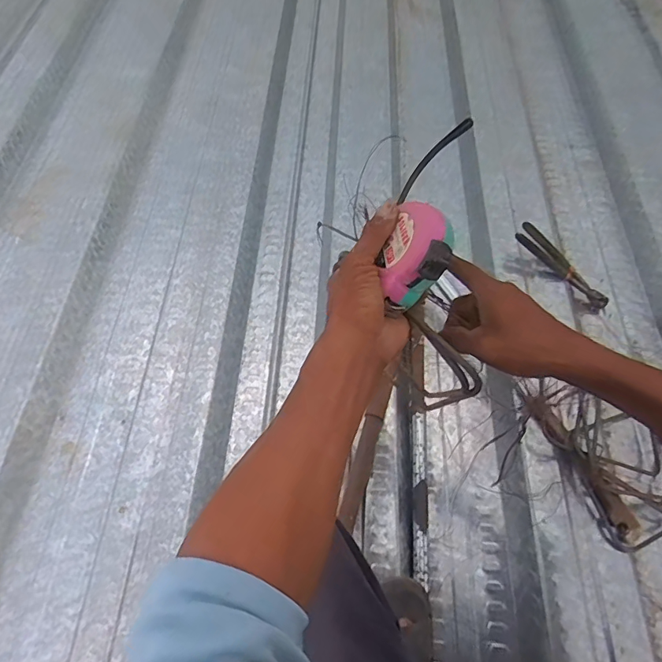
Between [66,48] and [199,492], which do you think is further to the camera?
[66,48]

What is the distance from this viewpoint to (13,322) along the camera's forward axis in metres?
0.909

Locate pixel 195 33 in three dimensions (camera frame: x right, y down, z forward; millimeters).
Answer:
(-411, -905, 1387)

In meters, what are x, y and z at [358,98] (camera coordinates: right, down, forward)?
(0.072, -0.598, 1.172)

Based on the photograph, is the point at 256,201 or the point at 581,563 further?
the point at 256,201

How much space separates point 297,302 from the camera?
94.8 centimetres

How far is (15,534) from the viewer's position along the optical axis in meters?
0.751

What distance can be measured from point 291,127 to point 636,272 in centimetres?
89.2

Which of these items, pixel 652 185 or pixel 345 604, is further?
pixel 652 185

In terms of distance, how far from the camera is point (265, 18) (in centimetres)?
138.8

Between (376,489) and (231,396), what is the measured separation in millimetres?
314

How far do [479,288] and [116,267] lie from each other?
86.7 centimetres

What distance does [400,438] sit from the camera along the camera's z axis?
75.9 cm

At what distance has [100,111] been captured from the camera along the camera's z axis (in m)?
1.247

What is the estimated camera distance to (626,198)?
0.998 meters

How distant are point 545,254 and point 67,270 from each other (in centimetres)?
97.1

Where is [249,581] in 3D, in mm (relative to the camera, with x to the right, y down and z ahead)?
(-45, 137, 250)

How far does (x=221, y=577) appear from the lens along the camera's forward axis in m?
0.246

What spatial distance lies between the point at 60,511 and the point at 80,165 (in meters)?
0.809

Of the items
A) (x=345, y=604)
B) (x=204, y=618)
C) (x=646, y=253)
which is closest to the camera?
(x=204, y=618)

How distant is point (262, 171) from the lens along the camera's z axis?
1108mm

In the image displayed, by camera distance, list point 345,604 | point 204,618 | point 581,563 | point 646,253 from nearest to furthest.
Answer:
point 204,618 → point 345,604 → point 581,563 → point 646,253

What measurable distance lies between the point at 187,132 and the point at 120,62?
399 millimetres
